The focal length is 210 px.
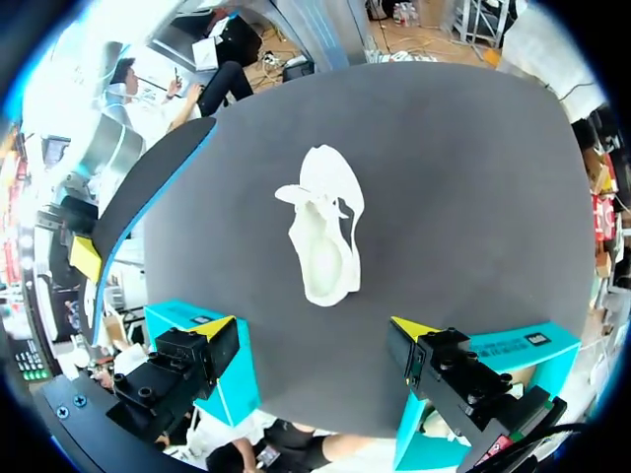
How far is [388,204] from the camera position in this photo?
368 mm

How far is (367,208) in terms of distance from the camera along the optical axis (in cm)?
38.4

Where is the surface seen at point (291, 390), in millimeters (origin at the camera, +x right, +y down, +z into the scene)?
(-58, 392, 444)

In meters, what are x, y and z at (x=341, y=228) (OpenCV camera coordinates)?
(0.055, -0.026, 0.403)

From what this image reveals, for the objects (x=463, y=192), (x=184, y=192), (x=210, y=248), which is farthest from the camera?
(x=184, y=192)

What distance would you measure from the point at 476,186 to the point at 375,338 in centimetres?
36.3

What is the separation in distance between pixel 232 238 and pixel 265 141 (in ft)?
0.860

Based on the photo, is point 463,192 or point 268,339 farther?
point 268,339

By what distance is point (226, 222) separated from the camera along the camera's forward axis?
0.515 m

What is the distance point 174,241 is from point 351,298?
2.023 feet

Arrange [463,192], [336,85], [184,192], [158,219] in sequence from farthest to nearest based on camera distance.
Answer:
[158,219], [184,192], [336,85], [463,192]

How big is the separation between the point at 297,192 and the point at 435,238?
26.3 centimetres

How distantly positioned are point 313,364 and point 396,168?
17.95 inches

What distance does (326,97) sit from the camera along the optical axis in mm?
413

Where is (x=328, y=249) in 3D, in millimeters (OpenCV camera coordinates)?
(26, 14, 351)

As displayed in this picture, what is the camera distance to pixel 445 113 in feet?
1.036

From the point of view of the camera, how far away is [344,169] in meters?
0.359

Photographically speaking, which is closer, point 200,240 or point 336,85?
point 336,85

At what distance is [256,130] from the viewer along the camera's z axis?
0.484 meters

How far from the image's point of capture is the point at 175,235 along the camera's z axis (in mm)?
614

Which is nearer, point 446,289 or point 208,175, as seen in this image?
point 446,289

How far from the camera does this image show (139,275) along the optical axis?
2007mm

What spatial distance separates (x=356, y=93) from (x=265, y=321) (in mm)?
584
